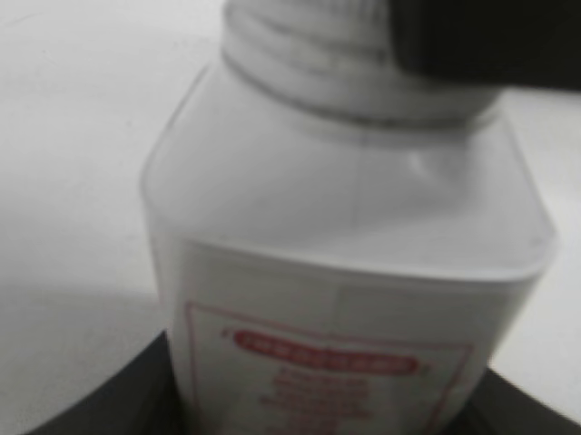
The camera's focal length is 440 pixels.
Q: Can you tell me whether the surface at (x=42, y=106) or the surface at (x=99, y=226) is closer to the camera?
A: the surface at (x=99, y=226)
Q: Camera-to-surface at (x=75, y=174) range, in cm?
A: 19.0cm
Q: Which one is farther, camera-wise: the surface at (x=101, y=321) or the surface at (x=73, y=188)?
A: the surface at (x=73, y=188)
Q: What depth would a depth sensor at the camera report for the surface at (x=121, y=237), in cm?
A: 17.4cm
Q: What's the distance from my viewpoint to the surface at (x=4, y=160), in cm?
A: 18.5cm
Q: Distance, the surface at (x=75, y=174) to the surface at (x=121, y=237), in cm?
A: 3.9cm
